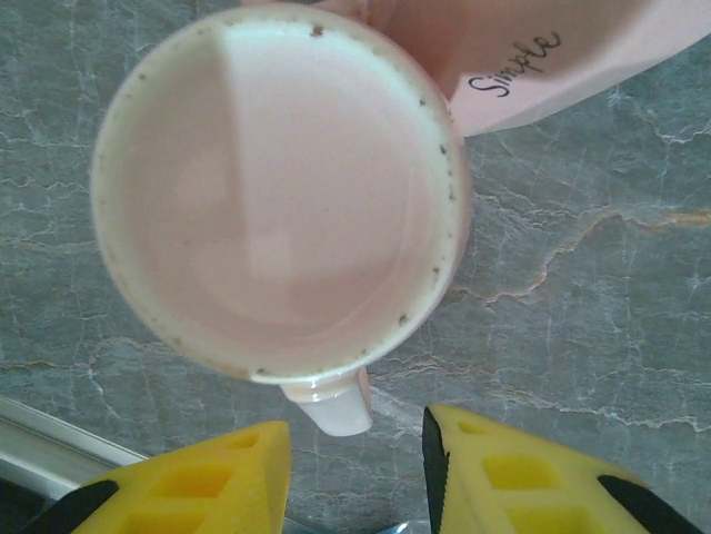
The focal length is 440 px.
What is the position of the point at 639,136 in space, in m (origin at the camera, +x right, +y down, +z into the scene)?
(0.107, -0.049, 0.160)

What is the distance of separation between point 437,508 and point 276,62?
79 mm

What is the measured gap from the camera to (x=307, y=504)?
183 millimetres

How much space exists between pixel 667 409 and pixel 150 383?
0.21 meters

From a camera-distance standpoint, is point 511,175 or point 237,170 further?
point 511,175

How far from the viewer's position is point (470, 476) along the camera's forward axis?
0.06 m

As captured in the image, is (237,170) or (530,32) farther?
(530,32)

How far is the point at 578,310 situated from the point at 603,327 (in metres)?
0.01

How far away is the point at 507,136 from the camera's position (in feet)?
0.52

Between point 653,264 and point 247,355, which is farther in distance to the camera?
point 653,264

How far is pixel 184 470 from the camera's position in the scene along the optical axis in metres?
0.07

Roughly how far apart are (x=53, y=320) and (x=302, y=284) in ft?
0.50

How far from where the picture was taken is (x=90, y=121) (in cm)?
15.6

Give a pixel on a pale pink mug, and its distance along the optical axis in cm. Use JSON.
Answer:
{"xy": [279, 200], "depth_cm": 6.1}

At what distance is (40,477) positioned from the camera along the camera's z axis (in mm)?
182

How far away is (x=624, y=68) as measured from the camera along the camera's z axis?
9.3 cm

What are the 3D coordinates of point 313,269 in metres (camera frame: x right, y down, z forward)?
(-0.005, 0.000, 0.063)

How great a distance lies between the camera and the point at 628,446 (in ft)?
0.59
